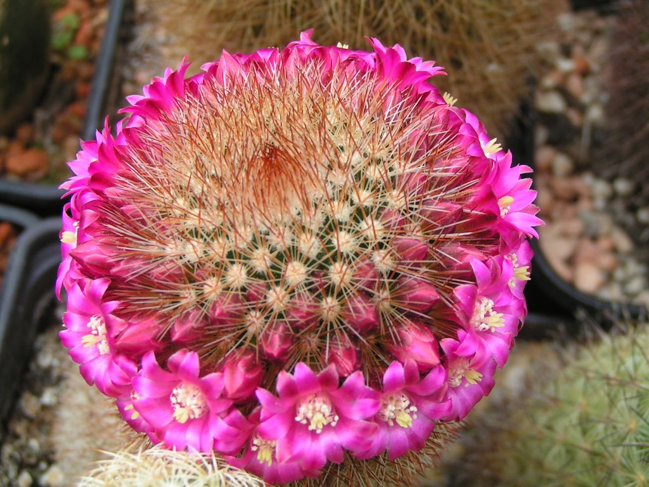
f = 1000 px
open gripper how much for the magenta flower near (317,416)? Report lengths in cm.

2.0 cm

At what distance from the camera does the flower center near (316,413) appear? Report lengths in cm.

16.7 cm

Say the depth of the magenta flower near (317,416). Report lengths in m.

0.167 m

